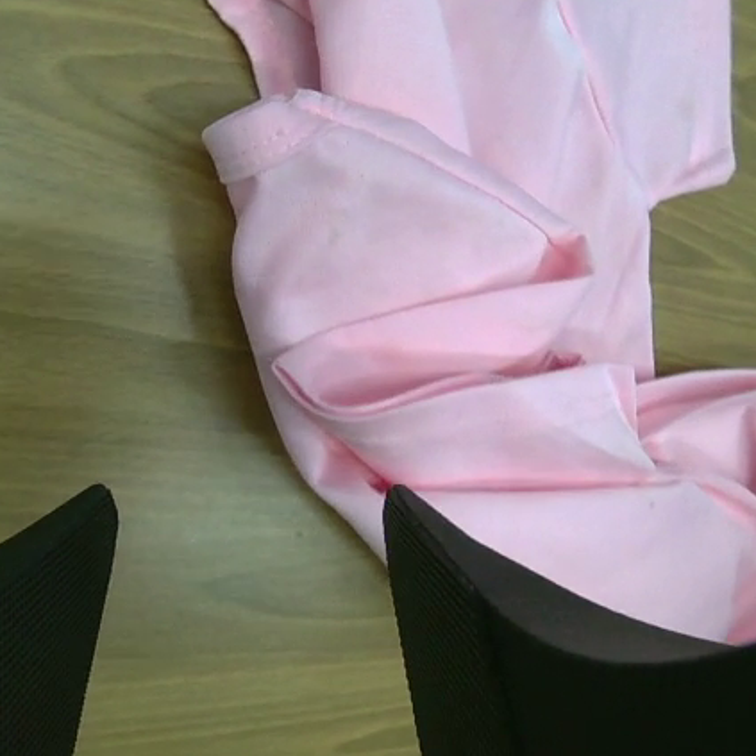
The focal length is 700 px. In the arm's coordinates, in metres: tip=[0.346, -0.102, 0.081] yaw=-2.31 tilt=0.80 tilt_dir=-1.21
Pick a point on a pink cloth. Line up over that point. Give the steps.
Pink cloth: pixel (445, 168)
Going straight down, the gripper lands at: (158, 429)
Gap right in the image: about 0.073 m
Gap up in the image: about 0.074 m
Image right, in the arm's axes = (cos(yaw), sin(yaw)) = (cos(-2.31), sin(-2.31)) = (-0.674, -0.739)
Image up, in the arm's axes = (-sin(yaw), cos(yaw)) = (0.739, -0.674)
Move = gap right * image right + gap up * image up = 0.073 * (-0.674, -0.739) + 0.074 * (0.739, -0.674) = (0.005, -0.104) m
Goal = tip + move = (0.346, -0.102) + (0.005, -0.104) = (0.351, -0.206) m
Distance to move = sqrt(0.005^2 + (-0.104)^2) = 0.104 m
Lined up before the move (within 0.02 m)? 0.104 >= 0.02, so no
